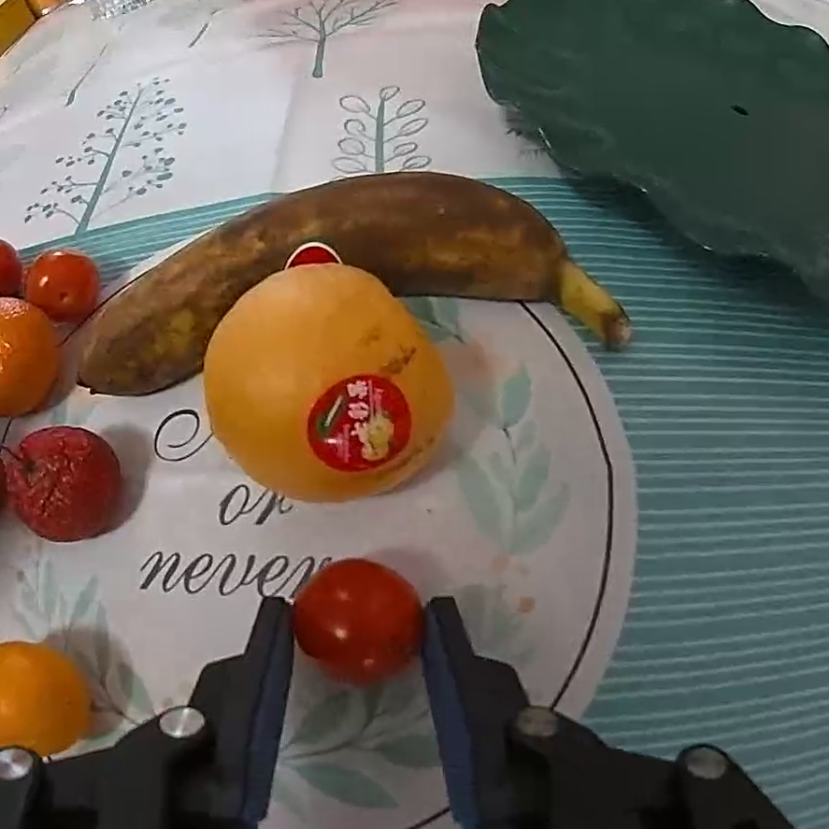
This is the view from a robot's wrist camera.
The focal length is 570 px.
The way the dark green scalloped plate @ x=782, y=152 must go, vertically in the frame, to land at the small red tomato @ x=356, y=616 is down.
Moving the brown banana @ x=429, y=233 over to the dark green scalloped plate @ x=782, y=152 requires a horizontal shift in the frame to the right.
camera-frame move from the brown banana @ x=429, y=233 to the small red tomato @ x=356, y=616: 2 centimetres left, 9 centimetres down and 3 centimetres back
